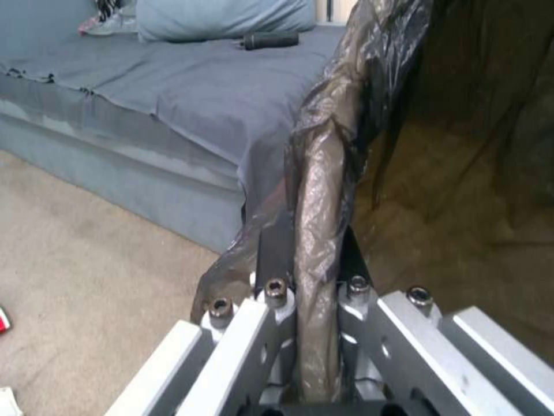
Looking at pixel <321, 290> and pixel <266, 96>, what sits nearer the lens is pixel <321, 290>.
Looking at pixel <57, 361> and pixel <315, 40>, what sits nearer the lens is pixel <57, 361>.
Looking at pixel <427, 367> and pixel <190, 150>, what sits nearer the lens is pixel <427, 367>.
The vector from pixel <321, 290> to pixel <57, 361> has a length of 26 inches.
Pixel <266, 96> and pixel <189, 297> are 15 inches apart.
Pixel <189, 297> appears at a camera distance of 25 inches.
